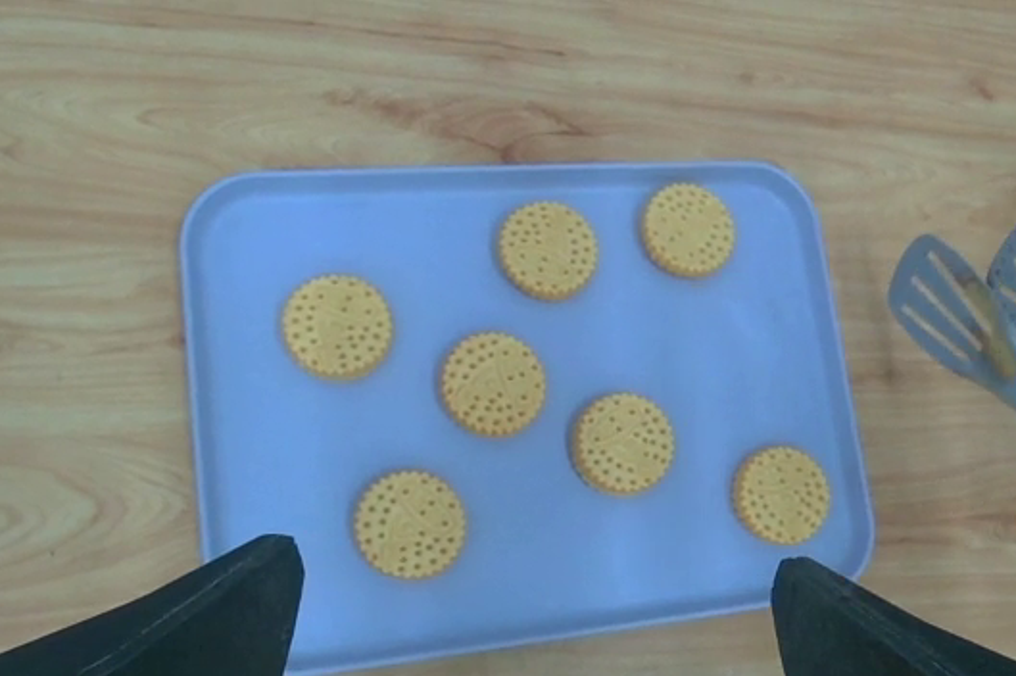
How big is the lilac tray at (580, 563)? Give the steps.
Real size ≈ 31.3 cm
Edge pixels: (194, 436), (841, 344)
Apparent size = √((841 − 194)² + (436 − 344)²) = 654 px
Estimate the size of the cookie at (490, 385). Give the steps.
Real size ≈ 4.7 cm
Edge pixels: (440, 385), (544, 385)
Apparent size = 544 − 440 = 104 px
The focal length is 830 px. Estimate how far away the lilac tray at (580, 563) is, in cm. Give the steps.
Distance from the camera = focal length × real size ÷ apparent size = 830 × 31.3 ÷ 654 = 39.7 cm
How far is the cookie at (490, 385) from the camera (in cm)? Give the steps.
Distance from the camera = focal length × real size ÷ apparent size = 830 × 4.7 ÷ 104 = 37.5 cm
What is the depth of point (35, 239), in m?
0.356
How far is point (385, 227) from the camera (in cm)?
38.7
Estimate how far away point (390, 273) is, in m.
0.384
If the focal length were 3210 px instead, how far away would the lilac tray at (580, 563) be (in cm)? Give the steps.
Distance from the camera = focal length × real size ÷ apparent size = 3210 × 31.3 ÷ 654 = 153.6 cm
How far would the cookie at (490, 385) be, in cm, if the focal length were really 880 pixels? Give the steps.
Distance from the camera = focal length × real size ÷ apparent size = 880 × 4.7 ÷ 104 = 39.8 cm
